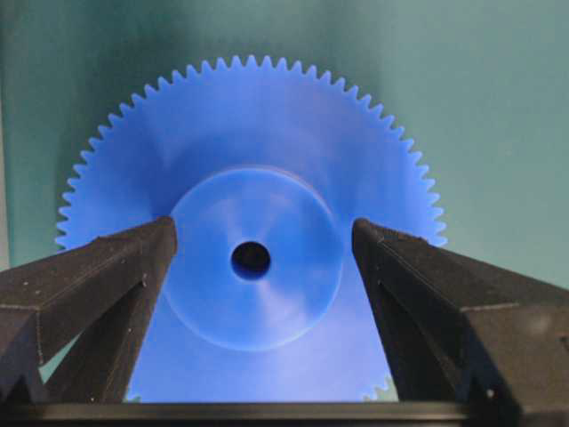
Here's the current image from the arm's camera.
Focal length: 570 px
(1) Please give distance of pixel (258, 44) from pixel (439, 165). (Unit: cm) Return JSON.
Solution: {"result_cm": 6.9}
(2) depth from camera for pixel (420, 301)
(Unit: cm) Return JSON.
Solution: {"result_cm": 11.4}
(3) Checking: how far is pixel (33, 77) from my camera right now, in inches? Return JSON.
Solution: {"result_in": 6.7}
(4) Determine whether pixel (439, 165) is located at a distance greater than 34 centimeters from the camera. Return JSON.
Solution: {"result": false}
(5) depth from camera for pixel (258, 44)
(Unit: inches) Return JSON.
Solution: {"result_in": 6.7}
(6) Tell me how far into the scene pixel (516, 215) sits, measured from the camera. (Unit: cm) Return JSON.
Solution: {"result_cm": 18.5}
